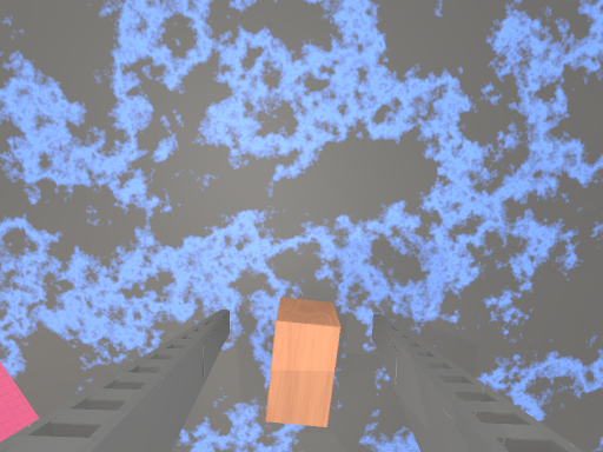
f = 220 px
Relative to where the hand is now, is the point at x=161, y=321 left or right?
left

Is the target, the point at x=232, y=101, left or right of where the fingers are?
left

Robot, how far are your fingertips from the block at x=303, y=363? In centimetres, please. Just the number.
2.0

